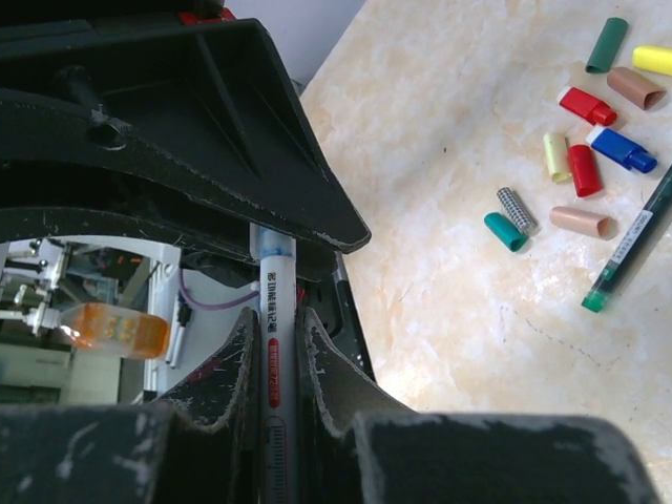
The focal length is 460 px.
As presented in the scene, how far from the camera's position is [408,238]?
0.39 m

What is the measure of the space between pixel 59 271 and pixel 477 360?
2851 mm

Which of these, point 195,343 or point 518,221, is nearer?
point 518,221

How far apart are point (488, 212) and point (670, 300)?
0.409 feet

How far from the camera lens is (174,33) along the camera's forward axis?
0.12 meters

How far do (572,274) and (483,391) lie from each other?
0.09 meters

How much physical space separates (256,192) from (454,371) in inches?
9.61

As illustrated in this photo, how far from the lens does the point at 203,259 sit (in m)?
0.40

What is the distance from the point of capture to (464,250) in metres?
0.34

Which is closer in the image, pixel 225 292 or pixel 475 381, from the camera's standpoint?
pixel 475 381

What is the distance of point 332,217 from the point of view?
5.38 inches

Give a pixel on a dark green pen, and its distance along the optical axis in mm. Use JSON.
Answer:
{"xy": [654, 205], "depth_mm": 245}

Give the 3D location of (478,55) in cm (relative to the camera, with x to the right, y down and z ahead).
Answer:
(11.5, -16.1, 38.1)

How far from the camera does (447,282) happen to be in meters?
0.35

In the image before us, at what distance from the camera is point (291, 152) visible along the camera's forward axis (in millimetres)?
141

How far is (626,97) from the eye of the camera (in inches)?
10.83

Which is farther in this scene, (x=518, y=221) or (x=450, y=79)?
(x=450, y=79)

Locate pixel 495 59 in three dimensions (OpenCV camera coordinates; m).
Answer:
(0.123, -0.150, 0.365)
